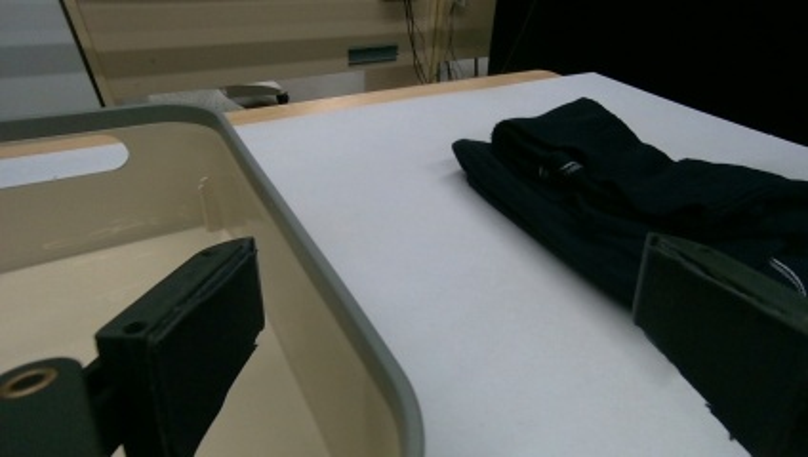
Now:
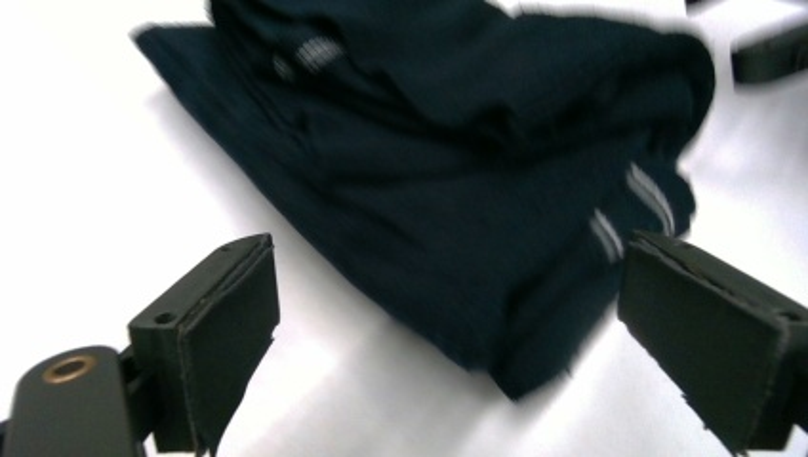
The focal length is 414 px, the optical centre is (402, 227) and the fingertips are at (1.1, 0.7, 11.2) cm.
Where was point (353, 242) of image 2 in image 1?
[613, 263]
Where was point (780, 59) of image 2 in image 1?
out of view
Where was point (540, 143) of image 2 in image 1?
[712, 232]
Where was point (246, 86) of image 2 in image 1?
[521, 179]
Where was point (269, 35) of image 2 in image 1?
[542, 154]
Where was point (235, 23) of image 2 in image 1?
[512, 143]
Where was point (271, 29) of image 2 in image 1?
[542, 152]
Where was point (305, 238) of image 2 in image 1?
[562, 260]
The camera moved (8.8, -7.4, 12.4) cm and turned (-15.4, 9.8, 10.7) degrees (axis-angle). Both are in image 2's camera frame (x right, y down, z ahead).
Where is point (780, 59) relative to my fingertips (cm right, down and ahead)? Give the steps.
Match in image 1: out of view, so can't triangulate
Depth ~ 17.0 cm
Right of the camera ~ 15.7 cm
Down from the camera ~ -6.9 cm
From the fingertips = (right, down, depth) - fingertips = (15.7, -6.9, 17.0) - (1.1, 0.7, 11.2) = (14.6, -7.6, 5.8) cm
Between the fingers? no
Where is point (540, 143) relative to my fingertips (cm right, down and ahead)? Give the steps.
Match in image 1: (712, 232)
Lens distortion: small
With the camera's turn undone = (712, 232) rotated by (15.4, -9.8, -10.7) degrees = (611, 75)
Disparity in x = 611 - 540 = 71 px
Pixels from centre = 611 - 402 = 209 px
Depth = (focal length * move right - pixels from centre * move ahead) / disparity = (414 * 8.8 - 209 * 12.4) / 71 = (3643.2 - 2591.6) / 71 = 1051.6 / 71 = 14.8 cm
Right of the camera = (x - centre x) * depth / focal length = (540 - 402) * 14.8 / 414 = 4.9 cm
Down from the camera = (y - centre y) * depth / focal length = (143 - 227) * 14.8 / 414 = -3.0 cm
From the fingertips = (right, down, depth) - fingertips = (4.9, -3.0, 14.8) - (1.1, 0.7, 11.2) = (3.8, -3.7, 3.6) cm
Between the fingers? no
